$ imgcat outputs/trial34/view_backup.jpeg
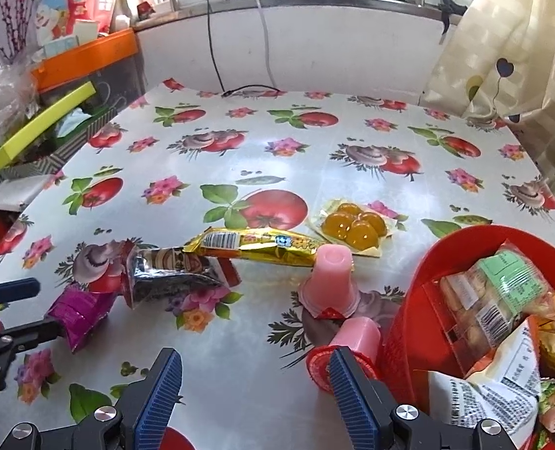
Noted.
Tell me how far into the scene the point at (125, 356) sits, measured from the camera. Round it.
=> 0.19 m
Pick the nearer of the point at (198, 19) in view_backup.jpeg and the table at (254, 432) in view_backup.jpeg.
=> the table at (254, 432) in view_backup.jpeg
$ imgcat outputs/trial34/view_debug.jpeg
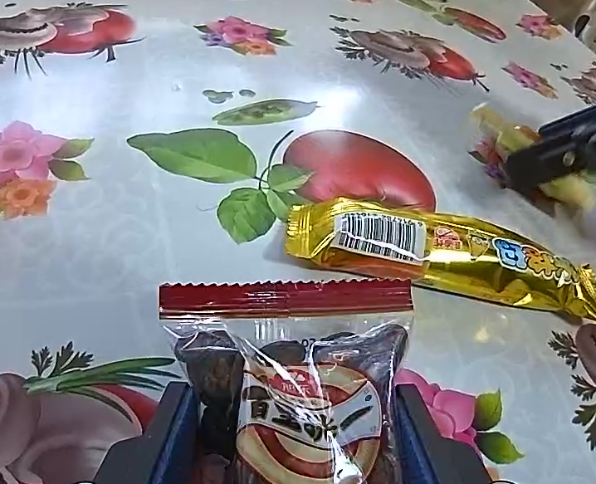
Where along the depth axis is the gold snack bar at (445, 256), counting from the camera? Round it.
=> 0.17 m
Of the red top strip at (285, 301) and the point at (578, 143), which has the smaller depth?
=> the red top strip at (285, 301)
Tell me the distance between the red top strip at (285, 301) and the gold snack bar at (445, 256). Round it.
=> 0.07 m
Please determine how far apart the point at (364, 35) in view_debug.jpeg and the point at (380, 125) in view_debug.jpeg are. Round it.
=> 0.12 m
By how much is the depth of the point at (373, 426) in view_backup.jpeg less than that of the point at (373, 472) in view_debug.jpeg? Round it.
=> 0.03 m
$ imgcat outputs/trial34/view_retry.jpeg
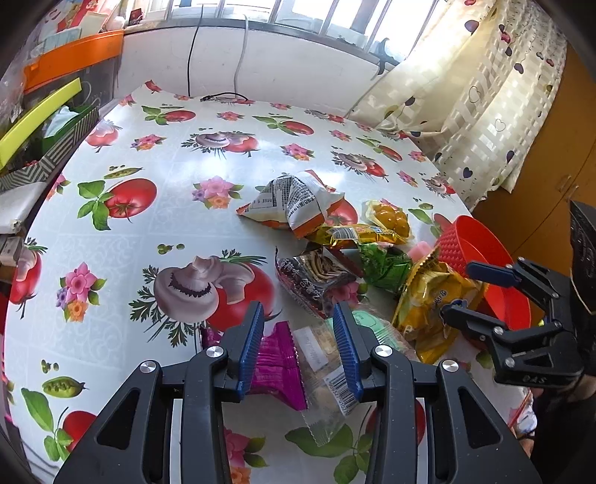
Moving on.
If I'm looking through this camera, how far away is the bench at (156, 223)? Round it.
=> 0.19 m
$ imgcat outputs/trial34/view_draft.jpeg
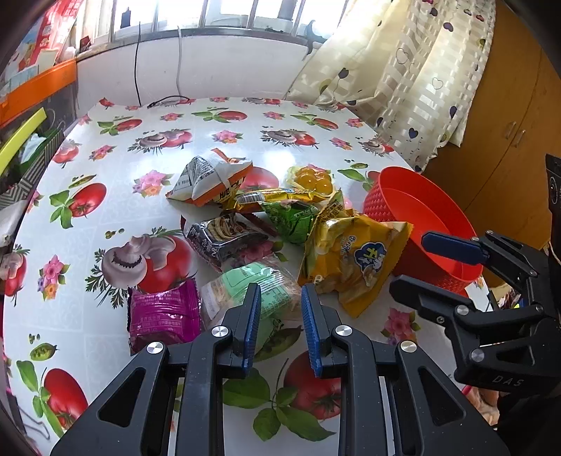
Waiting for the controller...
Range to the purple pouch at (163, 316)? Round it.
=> 0.13 m
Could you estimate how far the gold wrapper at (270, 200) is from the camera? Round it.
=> 0.22 m
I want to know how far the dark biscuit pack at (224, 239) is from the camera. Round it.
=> 0.19 m
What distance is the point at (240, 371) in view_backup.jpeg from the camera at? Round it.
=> 0.18 m
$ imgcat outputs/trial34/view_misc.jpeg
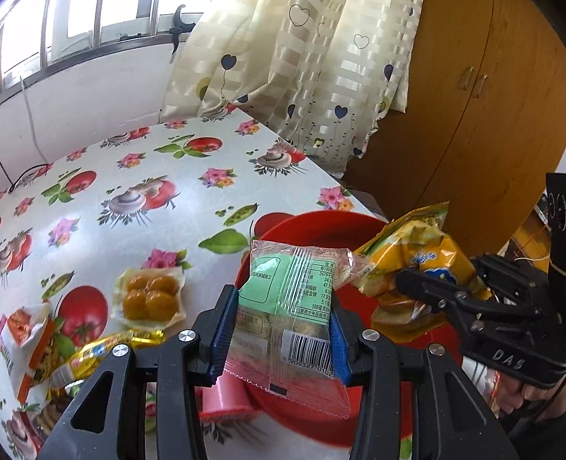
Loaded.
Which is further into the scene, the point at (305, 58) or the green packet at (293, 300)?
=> the point at (305, 58)
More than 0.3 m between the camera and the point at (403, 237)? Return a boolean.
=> false
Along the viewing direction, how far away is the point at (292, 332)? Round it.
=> 0.09 m
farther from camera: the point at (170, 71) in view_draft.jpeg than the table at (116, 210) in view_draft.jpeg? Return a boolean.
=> true
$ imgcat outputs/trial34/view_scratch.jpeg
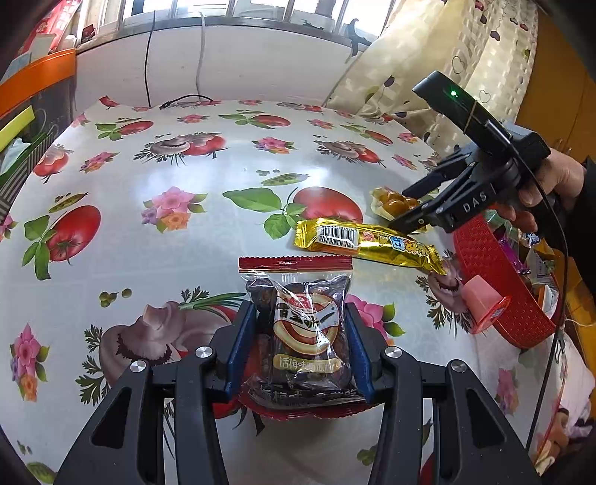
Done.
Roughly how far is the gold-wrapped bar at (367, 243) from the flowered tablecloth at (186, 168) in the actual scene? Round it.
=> 0.19 m
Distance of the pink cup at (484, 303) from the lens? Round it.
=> 0.14 m
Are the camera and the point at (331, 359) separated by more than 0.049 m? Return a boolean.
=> true
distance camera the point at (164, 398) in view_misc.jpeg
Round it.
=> 0.04 m
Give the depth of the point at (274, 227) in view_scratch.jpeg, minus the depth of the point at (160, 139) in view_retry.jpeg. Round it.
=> -0.10 m
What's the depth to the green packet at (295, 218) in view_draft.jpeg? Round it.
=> 0.21 m
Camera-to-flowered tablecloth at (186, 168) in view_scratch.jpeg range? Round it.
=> 0.21 m
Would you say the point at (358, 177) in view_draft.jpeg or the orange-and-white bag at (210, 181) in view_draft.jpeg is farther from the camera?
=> the point at (358, 177) in view_draft.jpeg
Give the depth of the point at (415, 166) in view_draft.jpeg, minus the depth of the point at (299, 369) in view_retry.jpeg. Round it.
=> 0.73 m
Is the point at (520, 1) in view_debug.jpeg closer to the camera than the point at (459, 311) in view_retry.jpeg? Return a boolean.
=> false
